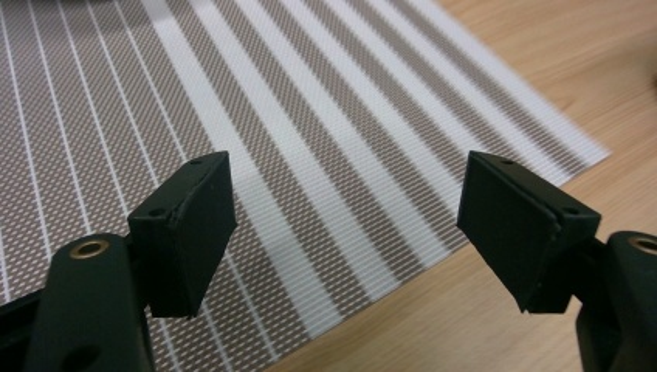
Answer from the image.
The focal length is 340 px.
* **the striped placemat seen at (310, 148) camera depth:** 14 cm
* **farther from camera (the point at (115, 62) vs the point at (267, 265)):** the point at (115, 62)
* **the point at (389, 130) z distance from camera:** 15 cm
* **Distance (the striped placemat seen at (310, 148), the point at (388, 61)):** 7 cm
